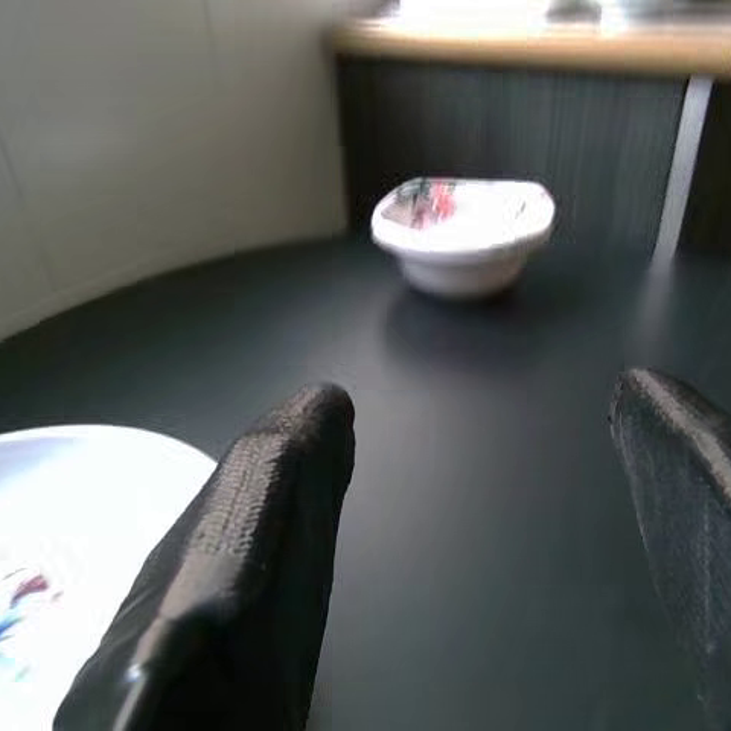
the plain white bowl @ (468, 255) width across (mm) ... 135
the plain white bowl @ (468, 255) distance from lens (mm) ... 448
